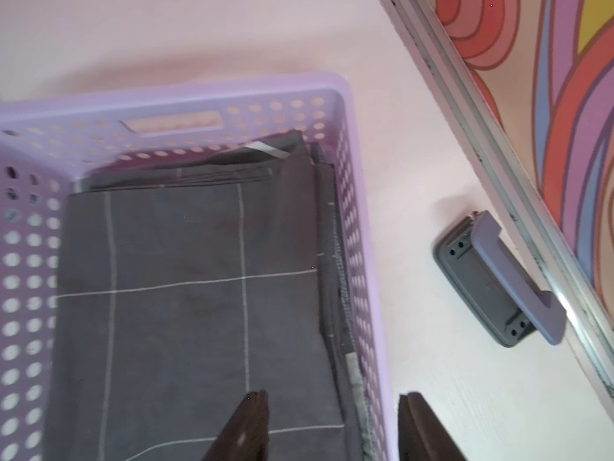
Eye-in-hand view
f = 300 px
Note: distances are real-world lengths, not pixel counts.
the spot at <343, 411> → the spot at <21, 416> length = 21.6 centimetres
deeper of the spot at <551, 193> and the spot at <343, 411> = The spot at <551, 193>
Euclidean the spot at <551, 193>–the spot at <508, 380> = 17.2 centimetres
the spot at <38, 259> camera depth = 23.8 centimetres
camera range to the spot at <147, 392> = 22.6 centimetres
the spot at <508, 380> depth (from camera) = 23.9 centimetres
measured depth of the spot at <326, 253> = 23.2 centimetres
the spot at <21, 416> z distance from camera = 21.8 centimetres
